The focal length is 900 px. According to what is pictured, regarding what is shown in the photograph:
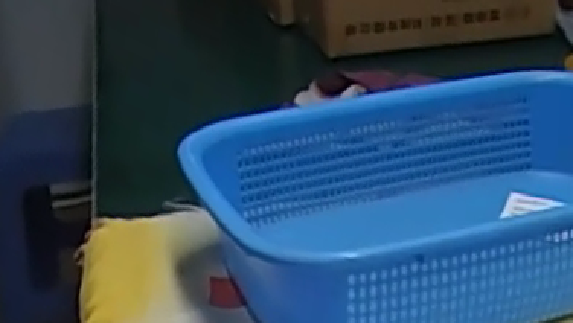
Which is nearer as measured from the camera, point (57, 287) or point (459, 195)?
point (459, 195)

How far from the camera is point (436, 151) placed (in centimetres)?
61.4

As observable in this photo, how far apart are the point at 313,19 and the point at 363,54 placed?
0.091 meters

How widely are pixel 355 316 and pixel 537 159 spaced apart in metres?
0.273

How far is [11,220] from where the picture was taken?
5.958ft

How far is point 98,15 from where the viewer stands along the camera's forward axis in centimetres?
218.3

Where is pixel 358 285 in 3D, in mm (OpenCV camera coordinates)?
(32, 55, 394)

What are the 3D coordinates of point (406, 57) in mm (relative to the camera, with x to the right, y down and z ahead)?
(136, -118, 1011)

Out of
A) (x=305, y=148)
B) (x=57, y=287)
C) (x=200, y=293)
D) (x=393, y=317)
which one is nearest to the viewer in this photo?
(x=393, y=317)

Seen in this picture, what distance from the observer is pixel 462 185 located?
62.1 cm

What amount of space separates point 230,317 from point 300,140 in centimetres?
14.2

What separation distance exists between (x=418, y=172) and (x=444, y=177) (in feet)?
0.065

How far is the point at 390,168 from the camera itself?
609mm

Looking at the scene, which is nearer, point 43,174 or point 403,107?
point 403,107

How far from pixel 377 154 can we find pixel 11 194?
1.353m

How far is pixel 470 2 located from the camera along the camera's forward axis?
1.018 m

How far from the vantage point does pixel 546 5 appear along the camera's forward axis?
97.1 centimetres

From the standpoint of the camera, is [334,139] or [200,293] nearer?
[200,293]

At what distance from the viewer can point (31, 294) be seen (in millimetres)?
1795

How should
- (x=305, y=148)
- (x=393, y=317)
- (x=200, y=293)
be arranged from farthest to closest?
(x=305, y=148) > (x=200, y=293) > (x=393, y=317)

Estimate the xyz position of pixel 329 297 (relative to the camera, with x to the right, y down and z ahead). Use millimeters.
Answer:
(20, 62, 406)

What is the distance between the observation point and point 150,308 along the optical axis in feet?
1.602

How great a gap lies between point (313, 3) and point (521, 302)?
0.669 meters
